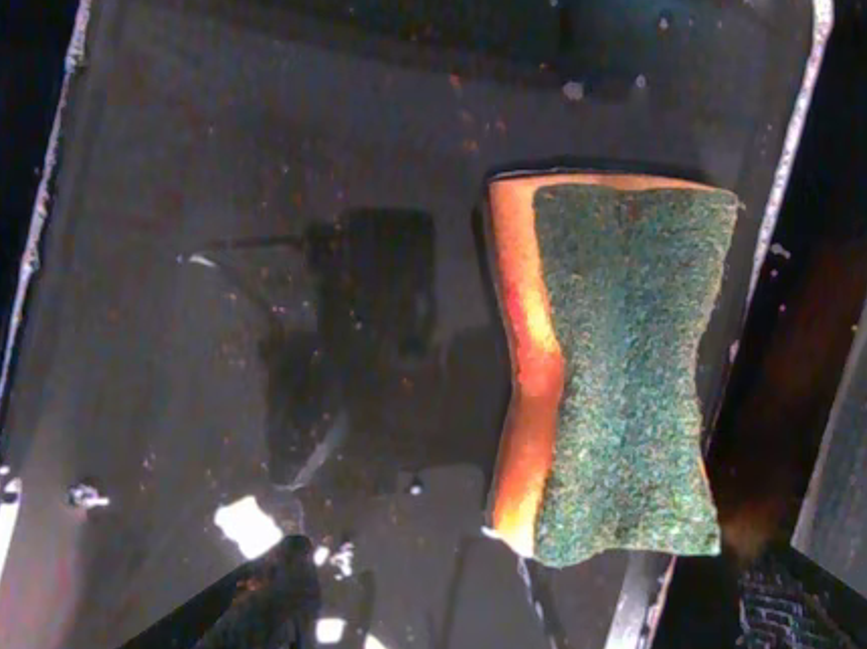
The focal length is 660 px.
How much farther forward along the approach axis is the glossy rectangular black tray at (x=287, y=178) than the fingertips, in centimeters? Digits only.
8.3
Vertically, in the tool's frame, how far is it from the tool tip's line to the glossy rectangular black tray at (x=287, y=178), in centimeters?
up: 3.9
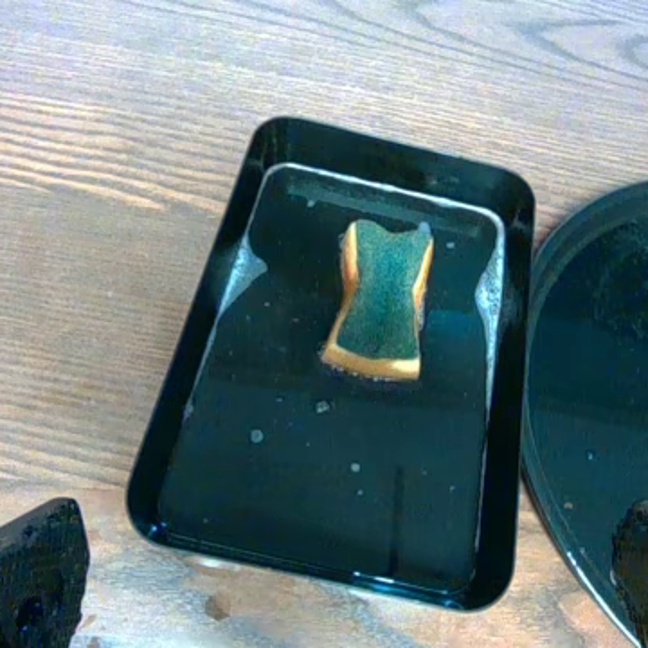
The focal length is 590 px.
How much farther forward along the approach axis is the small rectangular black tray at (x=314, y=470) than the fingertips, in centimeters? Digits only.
18.1
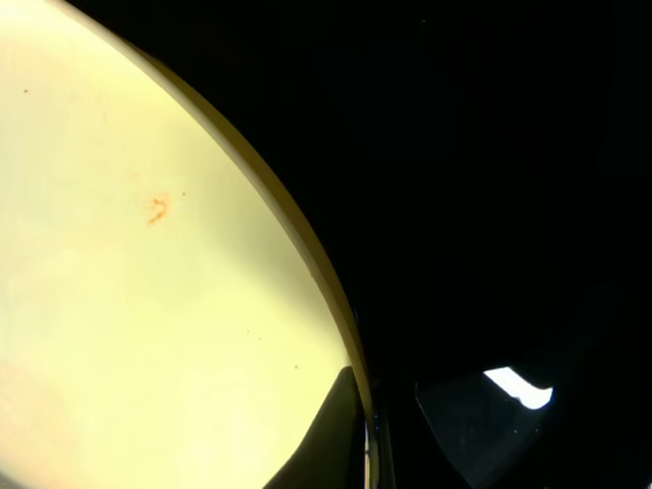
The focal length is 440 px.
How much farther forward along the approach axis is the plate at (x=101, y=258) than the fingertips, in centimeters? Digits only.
1.9
